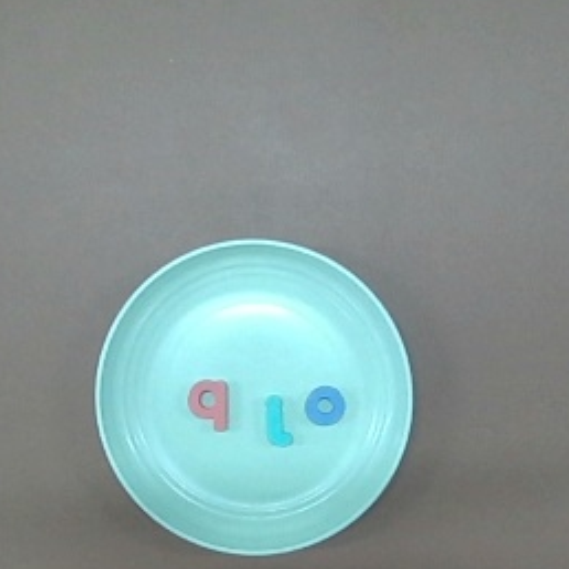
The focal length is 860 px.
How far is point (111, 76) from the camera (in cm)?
53.3
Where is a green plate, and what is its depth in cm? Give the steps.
Pixel: (254, 395)
Endpoints: (95, 398), (411, 398)
Size in the image = 411 − 95 = 316 px
Actual size ≈ 19.6 cm
Distance = focal length × actual size ÷ size in the image = 860 × 19.6 ÷ 316 = 53.3 cm
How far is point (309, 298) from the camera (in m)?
0.54
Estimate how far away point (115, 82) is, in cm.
53.4
